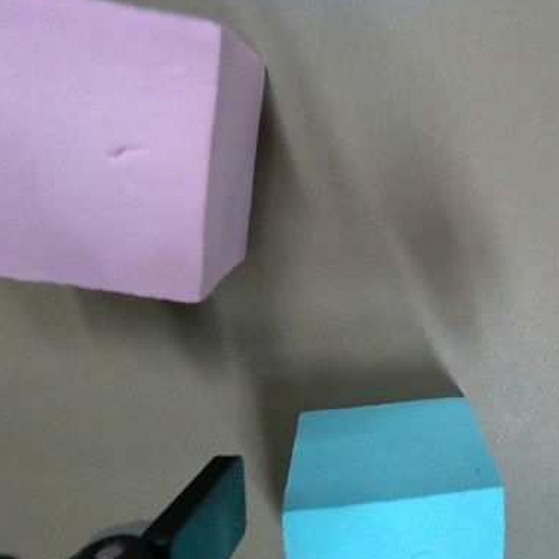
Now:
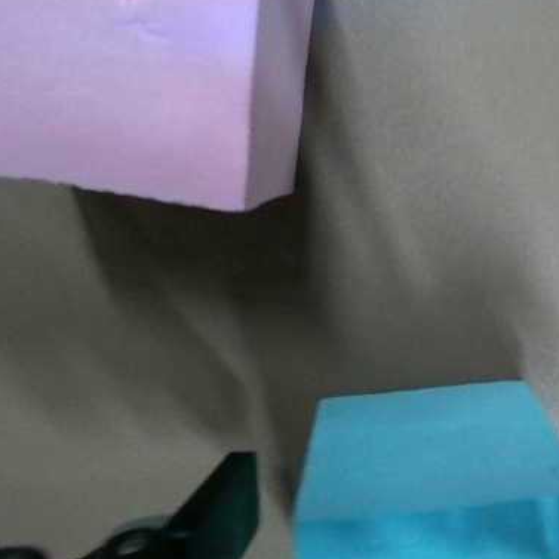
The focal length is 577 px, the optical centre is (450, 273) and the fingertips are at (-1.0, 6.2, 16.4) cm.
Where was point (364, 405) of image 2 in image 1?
[334, 417]
